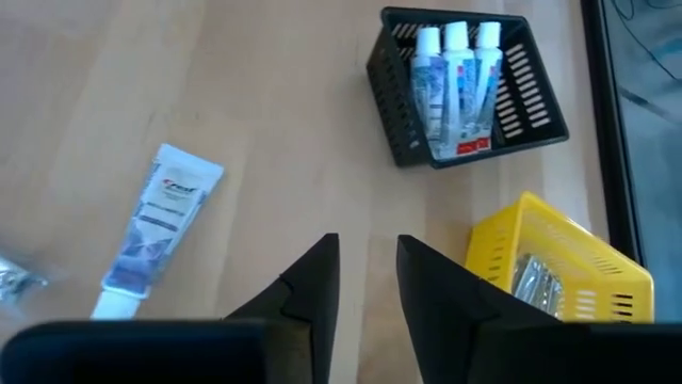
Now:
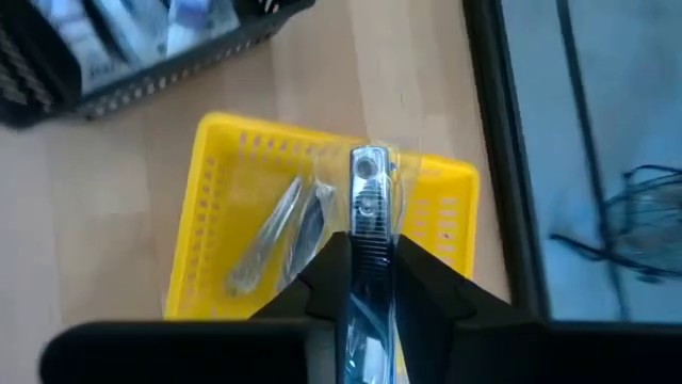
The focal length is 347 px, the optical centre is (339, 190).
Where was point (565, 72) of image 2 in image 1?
hidden
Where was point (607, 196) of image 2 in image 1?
hidden
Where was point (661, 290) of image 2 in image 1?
out of view
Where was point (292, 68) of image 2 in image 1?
[508, 177]
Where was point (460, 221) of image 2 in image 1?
[639, 314]
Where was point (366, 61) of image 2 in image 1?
[547, 184]
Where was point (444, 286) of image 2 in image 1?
on the gripper
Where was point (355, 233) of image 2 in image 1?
moved
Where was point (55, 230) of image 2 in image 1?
[371, 248]
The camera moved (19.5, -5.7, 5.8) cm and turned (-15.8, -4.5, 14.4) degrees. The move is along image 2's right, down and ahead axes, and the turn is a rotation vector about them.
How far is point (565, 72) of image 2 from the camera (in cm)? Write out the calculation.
Same point in image 1: hidden, so can't triangulate
Depth by eye ≈ 144.5 cm
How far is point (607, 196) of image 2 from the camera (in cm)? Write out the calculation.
Same point in image 1: hidden, so can't triangulate
Depth by eye ≈ 144.6 cm
